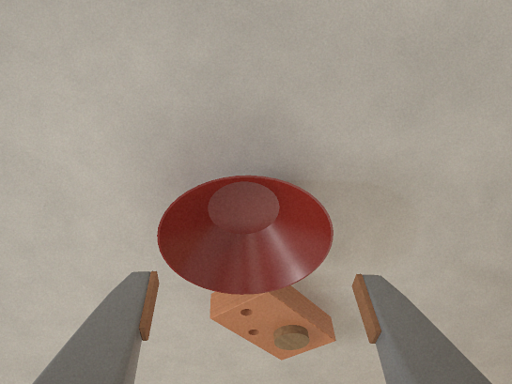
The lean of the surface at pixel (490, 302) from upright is 90°.
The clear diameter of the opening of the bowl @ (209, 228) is 0.087m.
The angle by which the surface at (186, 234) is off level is 48°.
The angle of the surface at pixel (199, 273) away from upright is 39°.
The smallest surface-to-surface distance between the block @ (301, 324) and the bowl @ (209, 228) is 0.018m.
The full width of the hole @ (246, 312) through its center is 0.009m.
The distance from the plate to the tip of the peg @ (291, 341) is 0.007m.
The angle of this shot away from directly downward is 40°.
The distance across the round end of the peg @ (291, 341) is 0.025m.
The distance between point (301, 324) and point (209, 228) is 0.106m.
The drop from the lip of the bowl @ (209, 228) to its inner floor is 0.026m.
